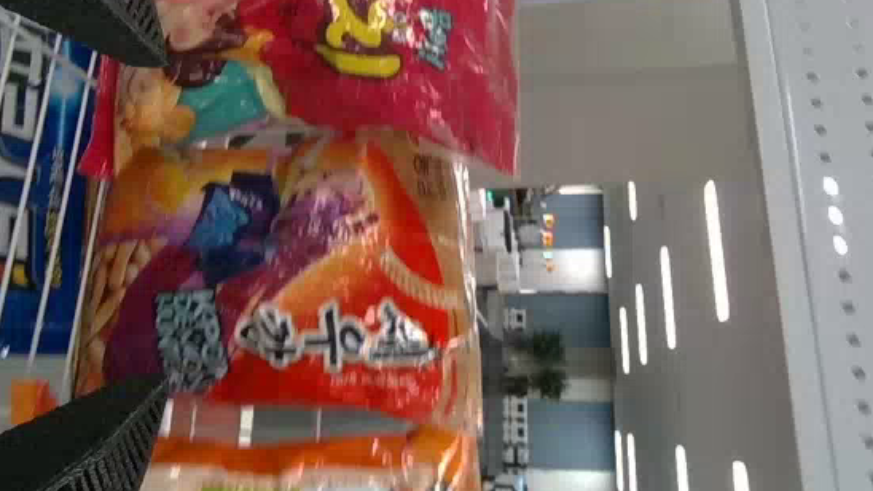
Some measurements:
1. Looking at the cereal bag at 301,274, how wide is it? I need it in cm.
Something like 12.3 cm.
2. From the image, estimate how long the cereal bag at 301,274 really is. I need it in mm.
I make the cereal bag at 301,274 about 185 mm.
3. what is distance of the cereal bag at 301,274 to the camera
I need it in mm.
Approximately 289 mm.
